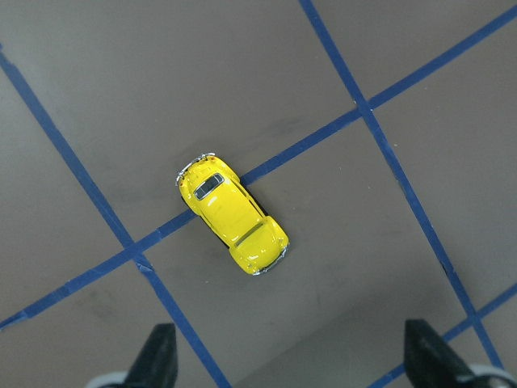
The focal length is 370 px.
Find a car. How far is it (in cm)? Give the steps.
Location: (212, 191)
Edge pixels: (189, 163), (275, 263)
Span in pixels = sqrt((275 - 189)**2 + (263 - 163)**2) = 132 px
Real span ~ 11.3 cm
Distance = focal length * real span / span in pixels = 370 * 11.3 / 132 = 31.7 cm
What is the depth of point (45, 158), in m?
0.30
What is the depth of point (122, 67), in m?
0.31
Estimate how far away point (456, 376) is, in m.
0.11
